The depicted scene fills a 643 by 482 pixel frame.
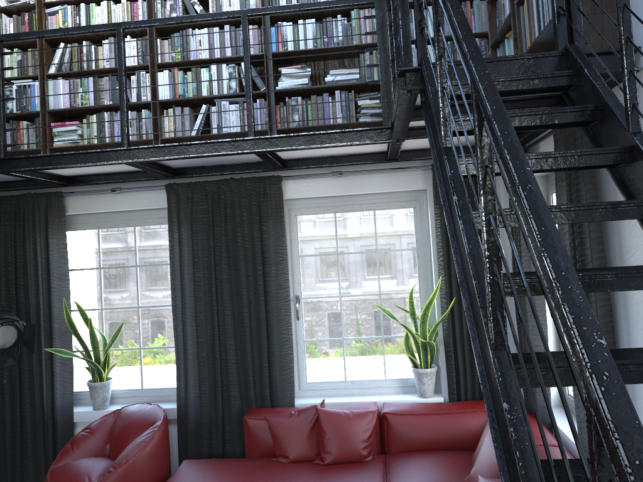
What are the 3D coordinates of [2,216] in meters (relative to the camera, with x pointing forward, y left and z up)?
(4.53, 2.60, 0.02)

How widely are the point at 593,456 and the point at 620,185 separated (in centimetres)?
138

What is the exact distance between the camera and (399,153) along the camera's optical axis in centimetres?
400

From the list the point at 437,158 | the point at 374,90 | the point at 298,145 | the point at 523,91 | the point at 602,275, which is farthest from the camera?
the point at 374,90

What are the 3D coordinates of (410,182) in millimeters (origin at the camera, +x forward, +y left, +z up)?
(4338, -693, 284)

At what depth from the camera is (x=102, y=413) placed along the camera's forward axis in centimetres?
445

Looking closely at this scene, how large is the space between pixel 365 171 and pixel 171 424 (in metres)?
2.54

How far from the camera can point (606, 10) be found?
2293mm

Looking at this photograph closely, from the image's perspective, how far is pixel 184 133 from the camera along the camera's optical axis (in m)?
4.25

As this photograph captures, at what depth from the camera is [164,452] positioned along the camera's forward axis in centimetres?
384

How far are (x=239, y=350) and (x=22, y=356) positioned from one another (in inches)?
69.1

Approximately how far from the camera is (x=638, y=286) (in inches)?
53.2

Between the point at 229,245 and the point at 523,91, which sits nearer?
the point at 523,91

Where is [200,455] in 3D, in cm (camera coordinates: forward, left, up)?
(432, 94, -184)

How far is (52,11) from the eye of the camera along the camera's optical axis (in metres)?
4.40

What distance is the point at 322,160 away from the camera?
4.36m

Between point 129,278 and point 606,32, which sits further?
point 129,278

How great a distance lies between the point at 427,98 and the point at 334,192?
2222 mm

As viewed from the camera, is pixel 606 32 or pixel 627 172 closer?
pixel 627 172

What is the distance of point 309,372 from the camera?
4.49 metres

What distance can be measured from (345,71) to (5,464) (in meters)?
4.11

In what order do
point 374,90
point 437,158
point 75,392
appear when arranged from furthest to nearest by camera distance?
point 75,392 → point 374,90 → point 437,158

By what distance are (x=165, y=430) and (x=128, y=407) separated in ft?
1.67
